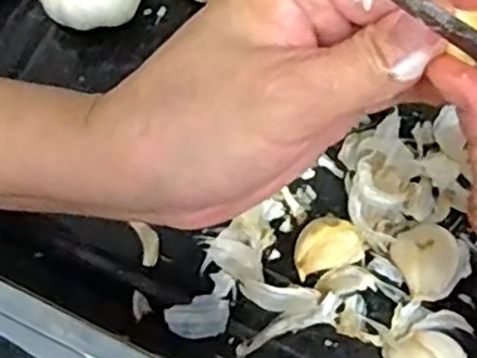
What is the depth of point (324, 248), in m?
0.324
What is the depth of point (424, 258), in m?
0.322
